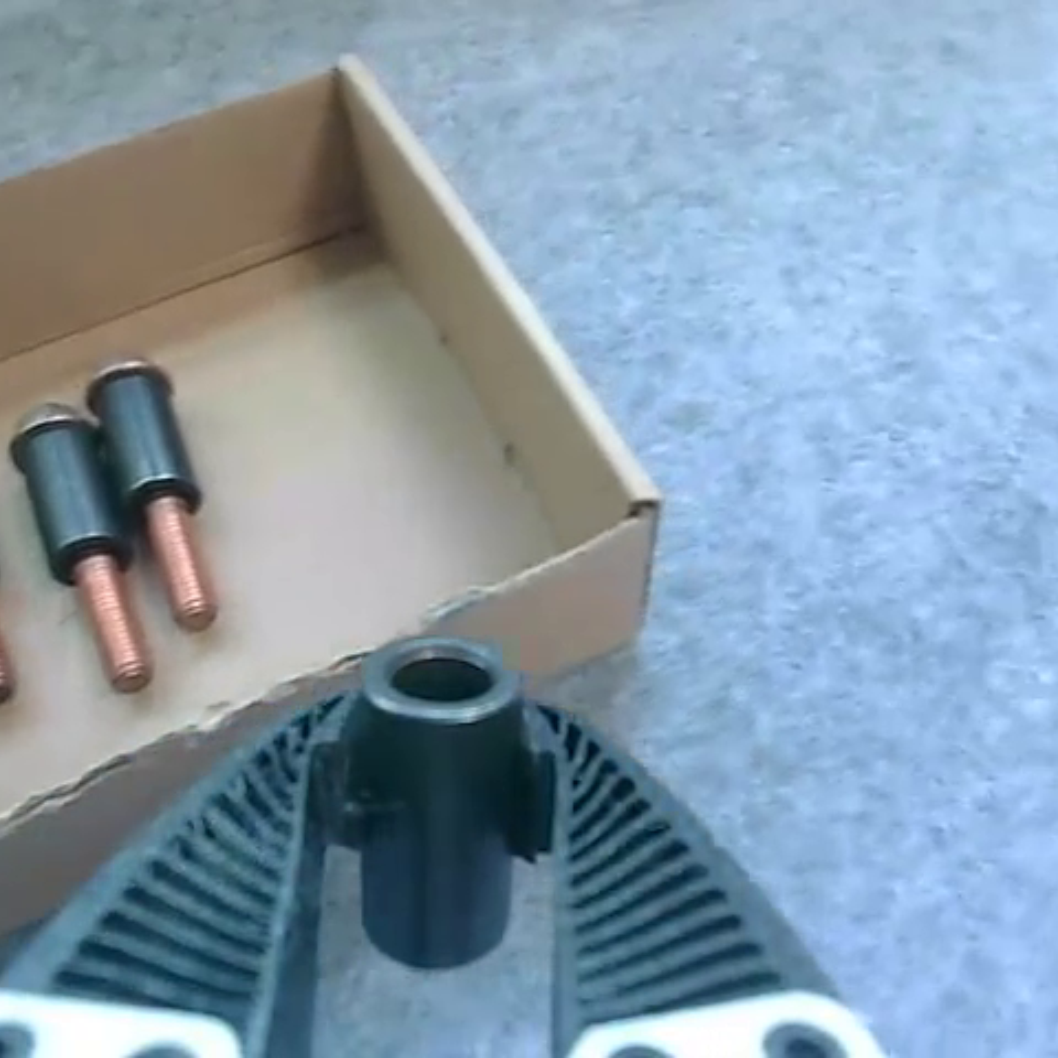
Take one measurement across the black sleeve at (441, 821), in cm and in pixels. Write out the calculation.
Actual span ≈ 4.1 cm
Endpoints: (441, 640), (441, 968)
Span in pixels = 968 - 640 = 328 px
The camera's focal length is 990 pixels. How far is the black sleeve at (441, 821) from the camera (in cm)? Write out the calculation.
Distance = focal length × actual span / span in pixels = 990 × 4.1 / 328 = 12.4 cm
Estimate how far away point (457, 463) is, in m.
0.238
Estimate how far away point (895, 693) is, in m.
0.200
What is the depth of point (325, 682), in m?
0.160
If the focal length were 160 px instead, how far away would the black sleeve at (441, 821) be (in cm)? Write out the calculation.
Distance = focal length × actual span / span in pixels = 160 × 4.1 / 328 = 2.0 cm
